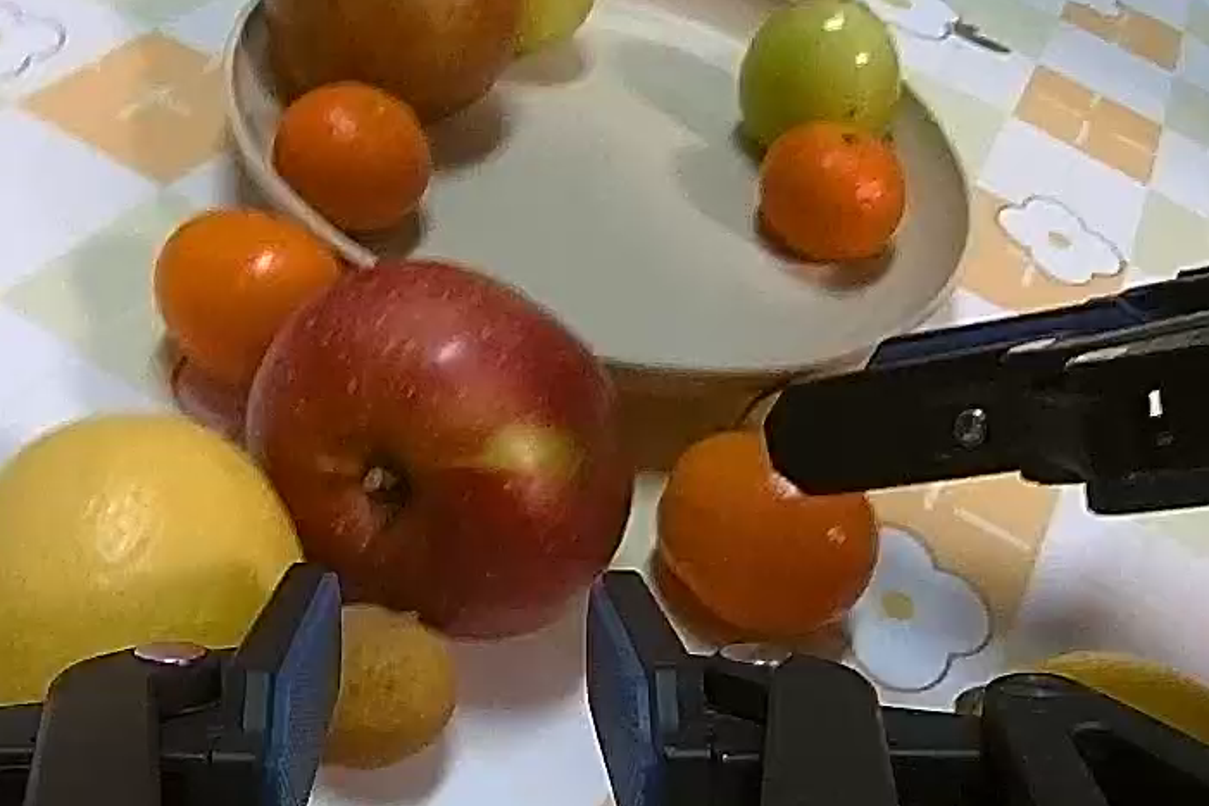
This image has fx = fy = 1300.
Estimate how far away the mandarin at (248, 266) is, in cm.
26.1
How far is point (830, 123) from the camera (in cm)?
33.6
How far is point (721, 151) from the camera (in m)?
0.358
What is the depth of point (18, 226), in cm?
29.4
